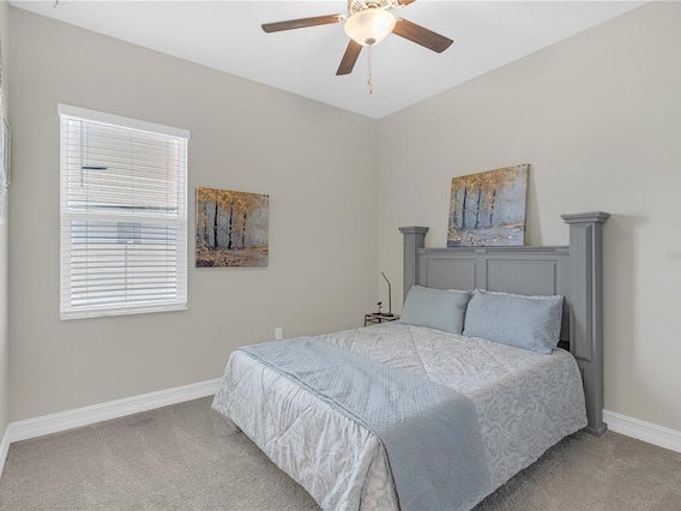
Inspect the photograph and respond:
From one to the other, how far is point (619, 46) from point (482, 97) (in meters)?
1.02

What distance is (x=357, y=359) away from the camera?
7.48 ft

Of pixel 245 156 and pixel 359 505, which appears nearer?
pixel 359 505

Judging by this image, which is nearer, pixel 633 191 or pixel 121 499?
pixel 121 499

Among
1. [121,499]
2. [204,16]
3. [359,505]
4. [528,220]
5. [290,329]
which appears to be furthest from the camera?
[290,329]

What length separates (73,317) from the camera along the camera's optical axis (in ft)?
8.53

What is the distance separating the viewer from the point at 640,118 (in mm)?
2589

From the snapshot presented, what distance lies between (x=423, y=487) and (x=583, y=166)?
101 inches

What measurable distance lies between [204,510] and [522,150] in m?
3.38

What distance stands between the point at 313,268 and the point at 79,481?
8.29 feet

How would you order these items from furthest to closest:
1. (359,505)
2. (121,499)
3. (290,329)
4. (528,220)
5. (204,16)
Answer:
(290,329)
(528,220)
(204,16)
(121,499)
(359,505)

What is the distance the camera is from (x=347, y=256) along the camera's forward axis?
4.23m

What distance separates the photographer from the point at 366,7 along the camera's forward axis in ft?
6.64

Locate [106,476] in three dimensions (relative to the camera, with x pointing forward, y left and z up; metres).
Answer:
(2.02, 1.32, -1.24)

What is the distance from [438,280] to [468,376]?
1.75 meters

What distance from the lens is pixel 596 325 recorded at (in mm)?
2649

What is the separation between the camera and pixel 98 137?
2736 millimetres

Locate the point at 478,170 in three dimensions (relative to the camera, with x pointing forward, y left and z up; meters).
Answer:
(3.49, -1.28, 0.78)

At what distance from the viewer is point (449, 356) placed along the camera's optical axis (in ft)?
7.95

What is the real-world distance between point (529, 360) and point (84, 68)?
368 cm

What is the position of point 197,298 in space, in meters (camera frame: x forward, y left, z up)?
(3.17, 1.25, -0.37)

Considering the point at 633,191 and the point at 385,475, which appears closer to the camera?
the point at 385,475

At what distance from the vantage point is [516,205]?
3.16 metres
